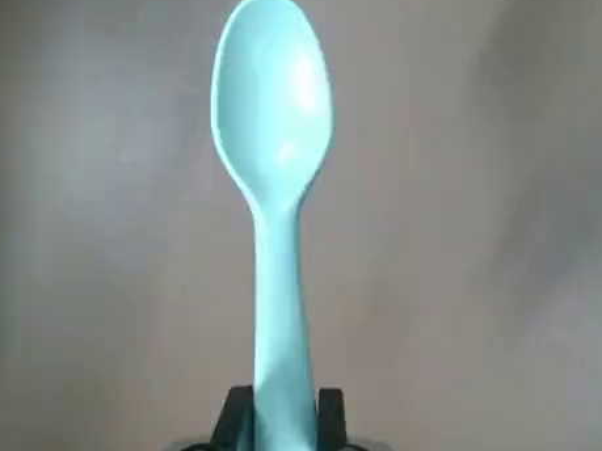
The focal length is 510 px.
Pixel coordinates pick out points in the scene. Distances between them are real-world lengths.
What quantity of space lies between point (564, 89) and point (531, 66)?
19 mm

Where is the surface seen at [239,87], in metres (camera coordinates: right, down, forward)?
(-0.017, -0.039, 0.145)

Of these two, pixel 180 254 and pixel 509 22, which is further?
pixel 180 254

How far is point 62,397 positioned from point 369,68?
0.322 metres

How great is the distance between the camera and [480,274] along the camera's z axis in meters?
0.272

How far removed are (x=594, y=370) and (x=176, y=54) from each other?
285 millimetres

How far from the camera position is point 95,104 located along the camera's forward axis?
288mm

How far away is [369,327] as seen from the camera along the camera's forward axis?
0.299 metres

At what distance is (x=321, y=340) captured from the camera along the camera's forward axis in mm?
310

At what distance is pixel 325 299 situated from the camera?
0.299 meters

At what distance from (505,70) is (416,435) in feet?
0.739

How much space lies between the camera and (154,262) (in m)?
0.317

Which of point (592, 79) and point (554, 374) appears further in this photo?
point (554, 374)

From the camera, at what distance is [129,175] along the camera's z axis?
0.299m

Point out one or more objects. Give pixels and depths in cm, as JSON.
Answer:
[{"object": "small spoon", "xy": [274, 114], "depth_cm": 14.5}]

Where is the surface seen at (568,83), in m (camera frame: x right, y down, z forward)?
(0.123, -0.065, 0.230)

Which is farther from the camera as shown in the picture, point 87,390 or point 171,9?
point 87,390

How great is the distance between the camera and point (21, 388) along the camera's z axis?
38.6 centimetres
